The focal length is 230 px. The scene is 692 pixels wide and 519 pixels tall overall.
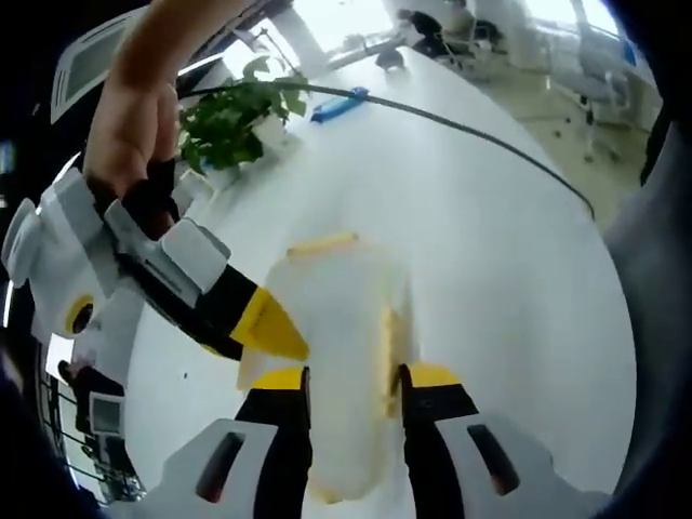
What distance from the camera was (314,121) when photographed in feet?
1.93

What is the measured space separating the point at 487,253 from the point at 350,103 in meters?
0.56

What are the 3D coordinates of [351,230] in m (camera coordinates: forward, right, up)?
(0.277, -0.001, 0.035)

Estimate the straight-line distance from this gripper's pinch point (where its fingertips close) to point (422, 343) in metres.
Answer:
0.08

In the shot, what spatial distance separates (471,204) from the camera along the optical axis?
21.8 cm

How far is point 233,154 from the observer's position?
19.22 inches

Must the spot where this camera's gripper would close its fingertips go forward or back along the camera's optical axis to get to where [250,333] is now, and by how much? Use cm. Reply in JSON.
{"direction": "back", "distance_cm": 2.8}

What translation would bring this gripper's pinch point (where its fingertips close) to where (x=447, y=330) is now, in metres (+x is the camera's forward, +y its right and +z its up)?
(0.046, 0.080, -0.007)

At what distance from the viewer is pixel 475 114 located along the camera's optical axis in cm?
30.0

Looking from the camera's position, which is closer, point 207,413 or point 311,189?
point 207,413

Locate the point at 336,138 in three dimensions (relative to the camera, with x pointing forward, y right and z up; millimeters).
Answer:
(448, -34, 262)

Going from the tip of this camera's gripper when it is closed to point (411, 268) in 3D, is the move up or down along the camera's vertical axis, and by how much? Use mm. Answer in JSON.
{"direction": "up", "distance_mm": 42}

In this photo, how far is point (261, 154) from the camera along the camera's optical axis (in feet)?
1.69

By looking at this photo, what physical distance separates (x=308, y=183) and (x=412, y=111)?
0.24 metres

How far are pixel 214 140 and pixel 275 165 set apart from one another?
0.585ft

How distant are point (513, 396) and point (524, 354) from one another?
0.03m

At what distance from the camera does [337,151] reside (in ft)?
1.35

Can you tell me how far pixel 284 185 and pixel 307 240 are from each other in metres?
0.19

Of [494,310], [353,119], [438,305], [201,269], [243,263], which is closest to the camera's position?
[201,269]

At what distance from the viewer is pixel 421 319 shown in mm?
185

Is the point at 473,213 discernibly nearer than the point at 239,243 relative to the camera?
Yes

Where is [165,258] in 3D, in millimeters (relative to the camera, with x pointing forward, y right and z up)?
(75, -81, 0)

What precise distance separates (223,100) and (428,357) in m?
0.64

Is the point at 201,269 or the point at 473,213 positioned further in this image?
the point at 473,213

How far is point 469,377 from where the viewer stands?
141 mm

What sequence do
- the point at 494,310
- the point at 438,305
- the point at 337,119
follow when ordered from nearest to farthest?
the point at 494,310 → the point at 438,305 → the point at 337,119

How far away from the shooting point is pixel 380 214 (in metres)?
0.27
